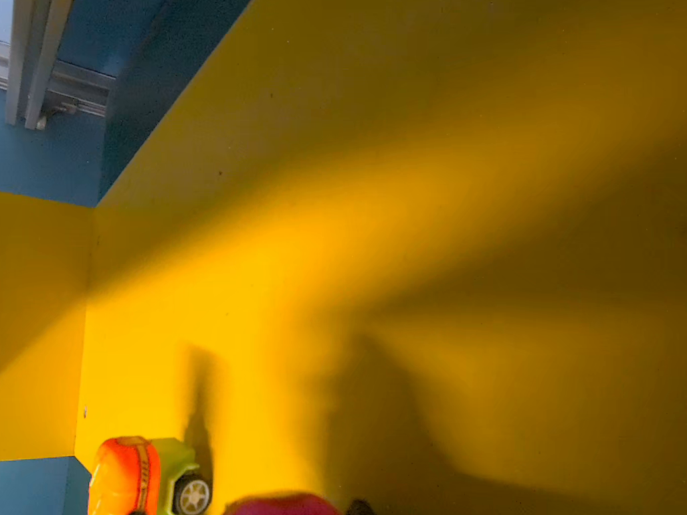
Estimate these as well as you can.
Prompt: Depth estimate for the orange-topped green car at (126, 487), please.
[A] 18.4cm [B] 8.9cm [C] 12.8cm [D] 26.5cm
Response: [C] 12.8cm

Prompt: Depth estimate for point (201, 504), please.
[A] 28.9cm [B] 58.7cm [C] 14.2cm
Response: [C] 14.2cm

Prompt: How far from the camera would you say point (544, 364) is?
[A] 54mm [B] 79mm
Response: [B] 79mm

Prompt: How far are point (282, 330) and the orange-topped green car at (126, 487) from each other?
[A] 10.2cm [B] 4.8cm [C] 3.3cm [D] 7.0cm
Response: [D] 7.0cm

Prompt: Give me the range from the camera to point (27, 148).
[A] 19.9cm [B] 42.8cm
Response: [B] 42.8cm

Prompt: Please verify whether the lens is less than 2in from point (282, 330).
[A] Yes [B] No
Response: [B] No

